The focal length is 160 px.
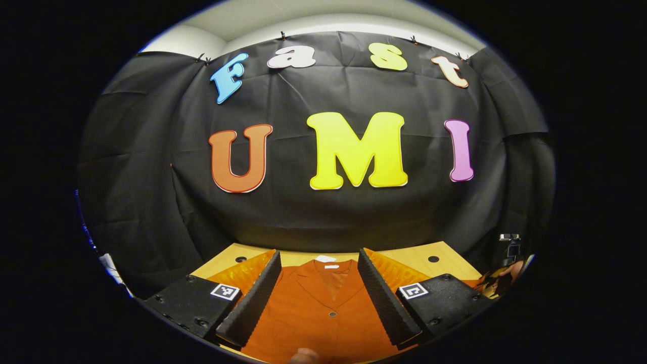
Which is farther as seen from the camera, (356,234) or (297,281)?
(356,234)

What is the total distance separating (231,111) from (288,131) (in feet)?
0.999

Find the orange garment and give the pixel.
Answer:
[323,313]

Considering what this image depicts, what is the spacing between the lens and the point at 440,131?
1.560ft

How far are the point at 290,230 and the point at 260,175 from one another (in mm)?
264

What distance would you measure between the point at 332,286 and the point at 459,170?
66.7 cm

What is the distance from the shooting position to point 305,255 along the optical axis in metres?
0.619

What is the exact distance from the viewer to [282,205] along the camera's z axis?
0.566 meters

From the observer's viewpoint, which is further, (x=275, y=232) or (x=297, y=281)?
(x=275, y=232)

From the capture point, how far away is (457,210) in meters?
0.521

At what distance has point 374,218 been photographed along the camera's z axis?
0.550m

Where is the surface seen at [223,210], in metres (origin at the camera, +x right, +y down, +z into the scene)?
(-0.420, 0.119, 0.588)

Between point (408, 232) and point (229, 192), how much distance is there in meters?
0.744

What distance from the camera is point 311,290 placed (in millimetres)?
379

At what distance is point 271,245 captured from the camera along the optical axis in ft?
2.135

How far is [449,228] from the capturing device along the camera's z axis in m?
0.551

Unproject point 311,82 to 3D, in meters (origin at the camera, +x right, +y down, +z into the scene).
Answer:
(-0.044, -0.442, 0.498)
